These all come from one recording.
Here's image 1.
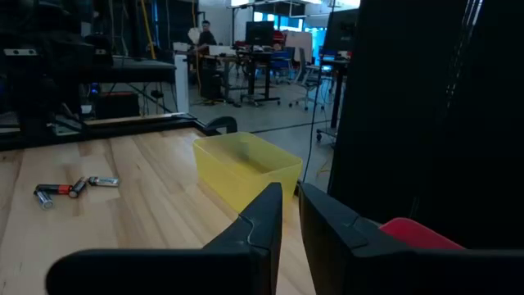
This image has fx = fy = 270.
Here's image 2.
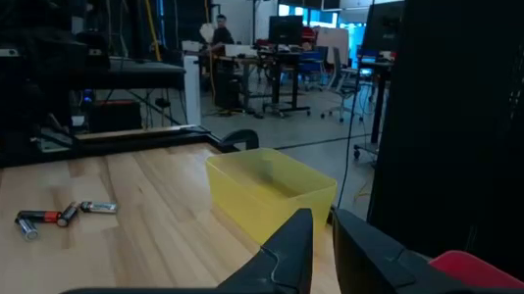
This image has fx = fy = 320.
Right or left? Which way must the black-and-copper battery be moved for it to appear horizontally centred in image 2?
Right.
